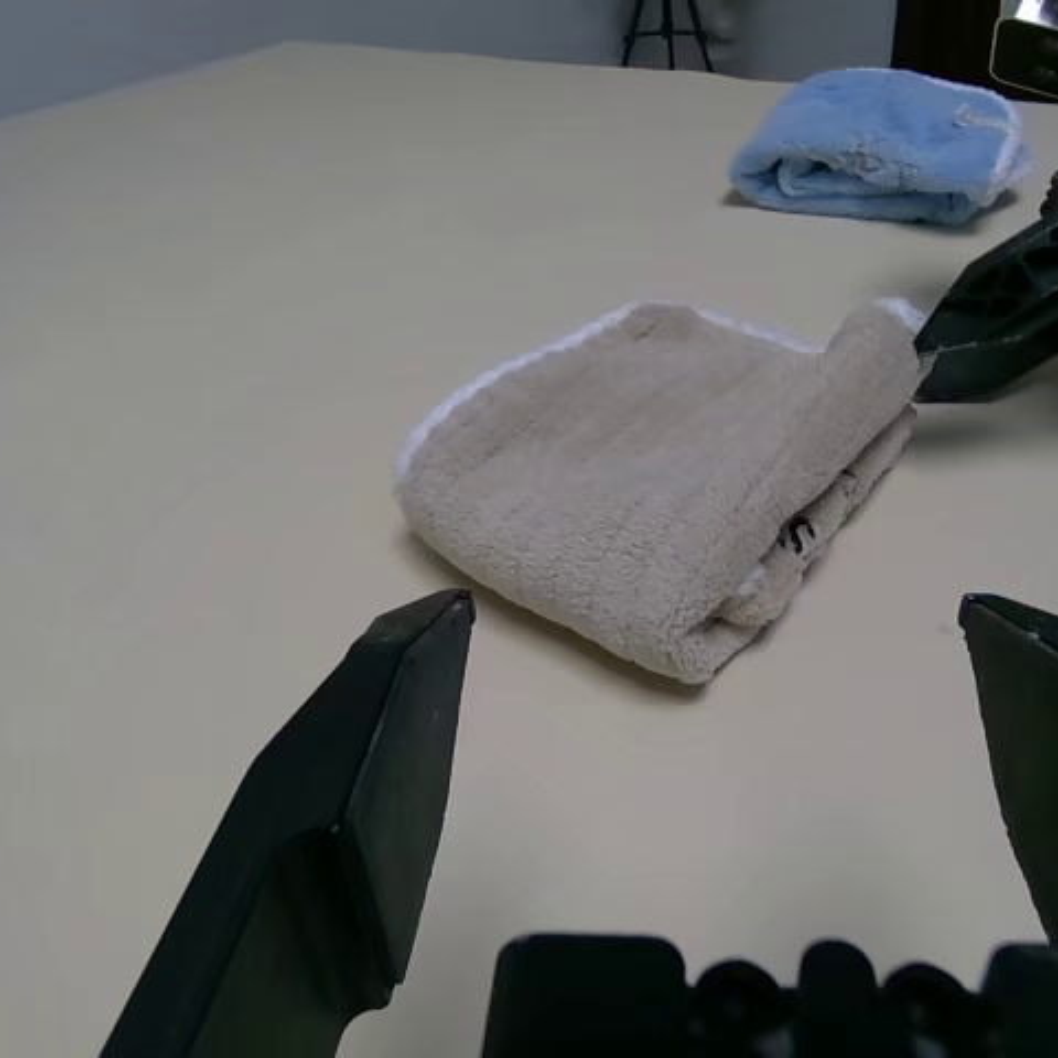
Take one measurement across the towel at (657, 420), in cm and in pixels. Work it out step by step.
True size ≈ 12.0 cm
Endpoints: (556, 344), (826, 546)
Apparent size = sqrt((826 - 556)^2 + (546 - 344)^2) = 337 px
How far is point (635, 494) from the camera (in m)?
0.263
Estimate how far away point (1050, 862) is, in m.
0.094
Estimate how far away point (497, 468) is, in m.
0.275
